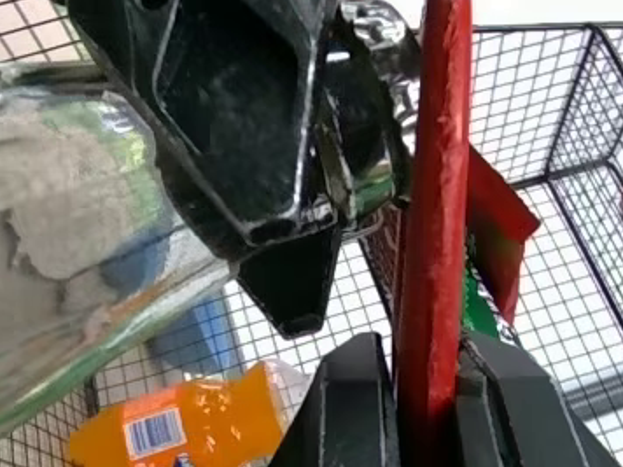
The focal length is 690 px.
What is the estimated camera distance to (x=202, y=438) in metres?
0.371

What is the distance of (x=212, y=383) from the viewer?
0.401 m

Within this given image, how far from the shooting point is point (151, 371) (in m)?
0.528

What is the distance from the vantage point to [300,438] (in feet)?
0.226

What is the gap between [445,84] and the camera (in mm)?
75

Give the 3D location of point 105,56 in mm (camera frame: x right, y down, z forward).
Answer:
(-20, -17, 70)

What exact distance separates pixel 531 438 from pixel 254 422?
0.325 meters

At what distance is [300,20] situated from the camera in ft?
0.224

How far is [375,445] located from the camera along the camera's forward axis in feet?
0.215

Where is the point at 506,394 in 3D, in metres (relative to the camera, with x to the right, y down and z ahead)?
(0.020, 0.017, 0.070)

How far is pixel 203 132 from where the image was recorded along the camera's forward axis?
6.8 centimetres

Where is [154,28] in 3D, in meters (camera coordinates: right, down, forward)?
(-0.015, -0.019, 0.068)

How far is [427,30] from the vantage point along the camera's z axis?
7.7cm
